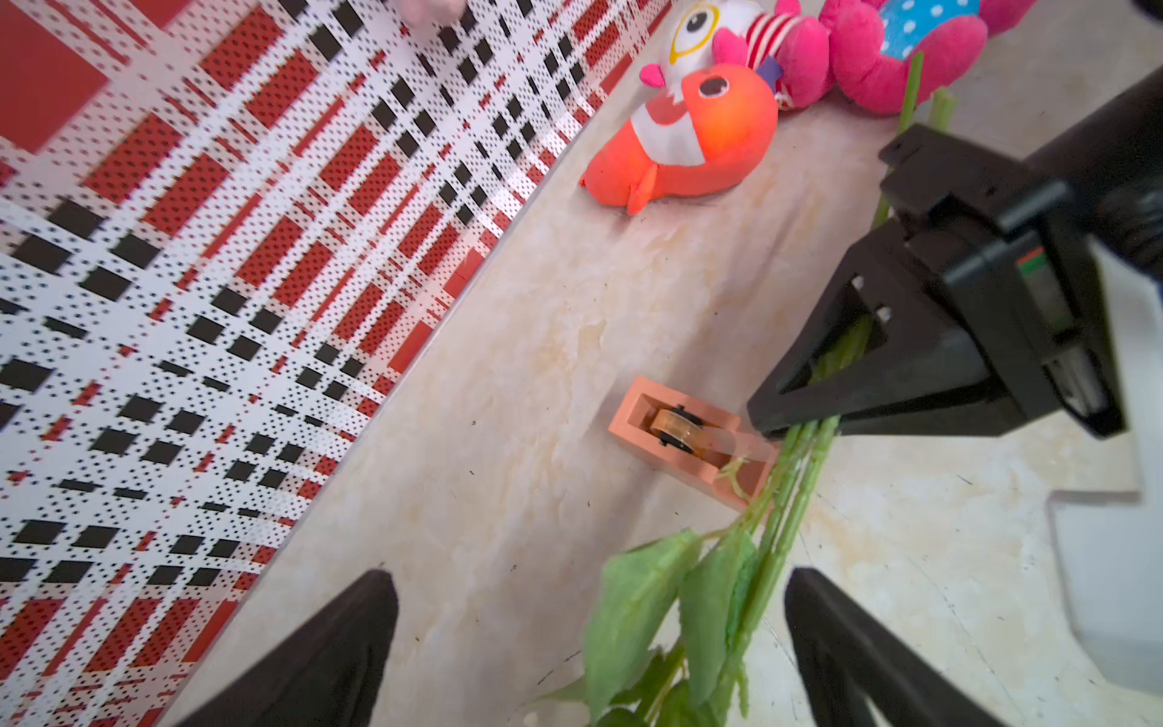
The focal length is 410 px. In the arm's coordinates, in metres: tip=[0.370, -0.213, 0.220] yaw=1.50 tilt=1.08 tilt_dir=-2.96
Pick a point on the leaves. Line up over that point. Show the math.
Leaves: pixel (634, 604)
Where the gripper would land: (643, 601)
Offset right in the picture: about -0.003 m
Offset up in the picture: about 0.000 m
Picture right, in the arm's axes = (cos(yaw), sin(yaw)) = (cos(1.50), sin(1.50)) = (0.071, 0.997)
Picture up, in the arm's axes = (-sin(yaw), cos(yaw)) = (-0.997, 0.071)
Move = offset right * picture right + offset up * picture up = -0.003 * (0.071, 0.997) + 0.000 * (-0.997, 0.071) = (0.000, -0.003) m
Goal = tip + move = (0.370, -0.213) + (0.000, -0.003) = (0.370, -0.216) m
Distance to move = sqrt(0.000^2 + (-0.003)^2) = 0.003 m
Lined up before the move (within 0.02 m)? 0.003 < 0.02, so yes
